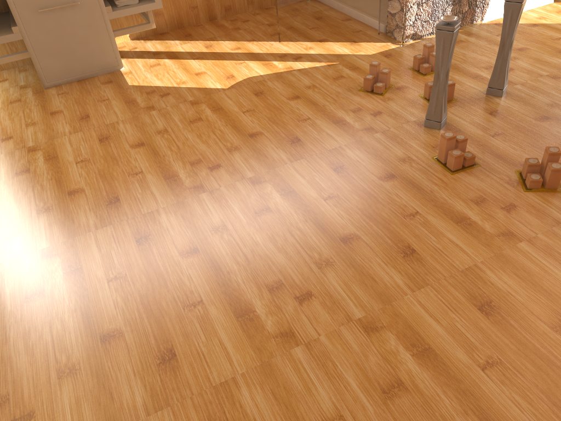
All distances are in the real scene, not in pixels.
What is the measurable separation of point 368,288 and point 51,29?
7.76 feet

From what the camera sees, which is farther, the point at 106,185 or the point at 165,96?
the point at 165,96

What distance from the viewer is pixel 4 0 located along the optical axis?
9.82 ft

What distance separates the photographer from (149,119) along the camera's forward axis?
250cm

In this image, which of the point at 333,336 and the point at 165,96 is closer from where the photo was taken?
the point at 333,336

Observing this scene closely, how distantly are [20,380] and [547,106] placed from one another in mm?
2367

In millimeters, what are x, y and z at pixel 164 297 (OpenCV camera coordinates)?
(-374, 279, 1559)

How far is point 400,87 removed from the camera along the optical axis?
2534mm

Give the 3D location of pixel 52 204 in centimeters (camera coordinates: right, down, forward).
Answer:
(-94, -2, 200)

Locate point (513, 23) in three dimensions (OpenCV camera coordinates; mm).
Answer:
(1031, -829, 2153)

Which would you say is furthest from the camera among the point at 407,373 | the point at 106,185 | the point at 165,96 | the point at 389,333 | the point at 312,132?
the point at 165,96

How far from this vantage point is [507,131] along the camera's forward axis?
2125 millimetres

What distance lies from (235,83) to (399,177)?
4.06 ft

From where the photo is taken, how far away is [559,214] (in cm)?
170

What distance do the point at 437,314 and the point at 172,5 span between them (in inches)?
116

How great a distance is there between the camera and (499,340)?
1332 mm

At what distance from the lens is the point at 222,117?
8.04 feet

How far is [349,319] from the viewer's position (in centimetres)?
143

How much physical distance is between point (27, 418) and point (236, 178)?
1121 mm

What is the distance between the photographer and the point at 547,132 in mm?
2092

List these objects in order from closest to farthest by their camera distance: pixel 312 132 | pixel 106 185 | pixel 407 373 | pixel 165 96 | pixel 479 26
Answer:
1. pixel 407 373
2. pixel 106 185
3. pixel 312 132
4. pixel 165 96
5. pixel 479 26

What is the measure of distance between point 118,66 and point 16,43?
74 centimetres

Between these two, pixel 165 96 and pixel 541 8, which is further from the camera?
pixel 541 8
